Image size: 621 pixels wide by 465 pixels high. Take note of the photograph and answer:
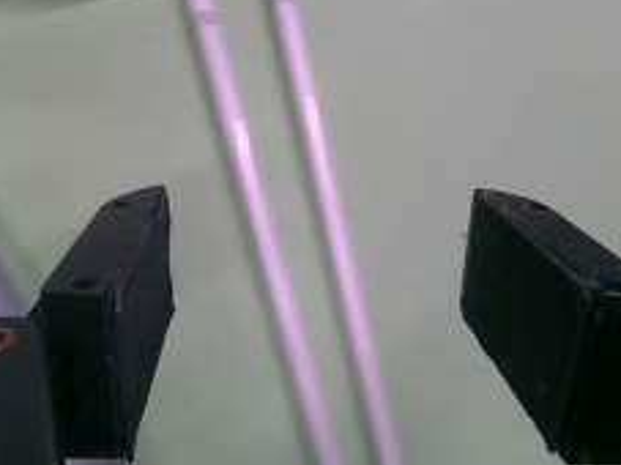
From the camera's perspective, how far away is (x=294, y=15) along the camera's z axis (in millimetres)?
200

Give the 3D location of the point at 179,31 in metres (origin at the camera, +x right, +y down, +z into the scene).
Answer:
(-0.041, -0.062, 0.180)

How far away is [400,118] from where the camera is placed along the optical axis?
0.205 meters

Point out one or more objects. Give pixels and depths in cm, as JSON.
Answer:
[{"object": "tray", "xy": [570, 61], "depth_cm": 25.5}, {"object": "chopsticks", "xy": [242, 140], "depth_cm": 17.5}]

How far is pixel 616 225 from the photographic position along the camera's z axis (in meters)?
0.232

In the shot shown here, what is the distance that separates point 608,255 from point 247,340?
0.317ft

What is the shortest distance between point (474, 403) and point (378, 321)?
0.038m

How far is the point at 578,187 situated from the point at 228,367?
15.3 cm

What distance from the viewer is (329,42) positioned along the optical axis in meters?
0.203

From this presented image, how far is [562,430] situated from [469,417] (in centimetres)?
10.3

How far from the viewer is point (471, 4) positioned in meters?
0.241

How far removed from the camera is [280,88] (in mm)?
188

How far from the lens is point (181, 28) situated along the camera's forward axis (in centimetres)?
18.0

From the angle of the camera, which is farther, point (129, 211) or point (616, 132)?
point (616, 132)

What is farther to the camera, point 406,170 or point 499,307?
point 406,170

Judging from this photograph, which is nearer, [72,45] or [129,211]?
[129,211]

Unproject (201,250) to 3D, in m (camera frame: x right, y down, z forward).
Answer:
(-0.030, 0.005, 0.159)

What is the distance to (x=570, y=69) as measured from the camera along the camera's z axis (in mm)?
253
